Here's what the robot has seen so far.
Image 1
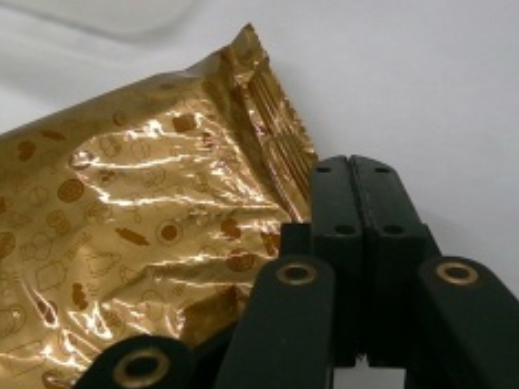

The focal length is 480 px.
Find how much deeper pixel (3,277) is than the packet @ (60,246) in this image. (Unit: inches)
0.8 inches
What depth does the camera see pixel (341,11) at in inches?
6.6 inches
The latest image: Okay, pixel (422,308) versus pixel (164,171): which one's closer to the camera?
Pixel (422,308)
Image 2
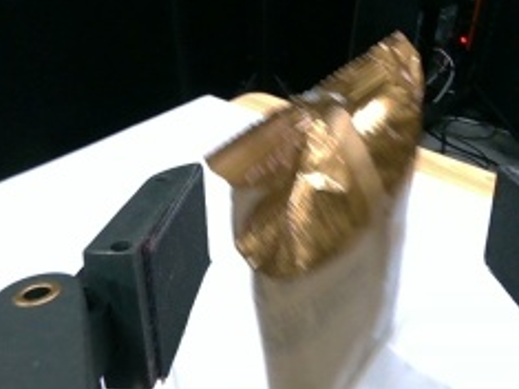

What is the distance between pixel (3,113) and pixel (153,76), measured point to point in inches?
15.0 inches
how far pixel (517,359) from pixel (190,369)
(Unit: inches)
7.6 inches
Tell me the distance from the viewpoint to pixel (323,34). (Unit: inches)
55.1 inches
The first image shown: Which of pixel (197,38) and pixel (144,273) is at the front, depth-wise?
Pixel (144,273)
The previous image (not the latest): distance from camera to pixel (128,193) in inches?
4.4 inches
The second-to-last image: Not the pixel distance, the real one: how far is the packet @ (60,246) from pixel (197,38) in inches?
3.8 inches
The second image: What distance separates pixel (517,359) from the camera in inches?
10.7 inches
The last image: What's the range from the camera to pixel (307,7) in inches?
54.7 inches
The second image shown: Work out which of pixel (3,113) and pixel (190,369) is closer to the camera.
Pixel (190,369)
